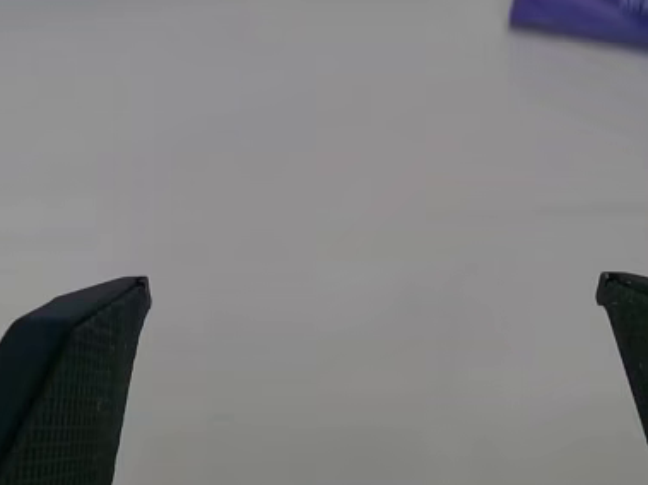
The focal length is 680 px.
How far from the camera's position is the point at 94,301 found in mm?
86

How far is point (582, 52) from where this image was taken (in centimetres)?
29.4

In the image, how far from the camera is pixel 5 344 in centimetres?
7.3

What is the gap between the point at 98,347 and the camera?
8.1 cm

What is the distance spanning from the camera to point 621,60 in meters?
0.29

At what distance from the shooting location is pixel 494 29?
0.31 metres

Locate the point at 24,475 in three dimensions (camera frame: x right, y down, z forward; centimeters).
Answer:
(-2.8, 2.2, 6.2)

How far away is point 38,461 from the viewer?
0.06m

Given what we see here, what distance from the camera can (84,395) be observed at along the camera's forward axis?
7.6cm

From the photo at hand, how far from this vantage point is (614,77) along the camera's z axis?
0.28m
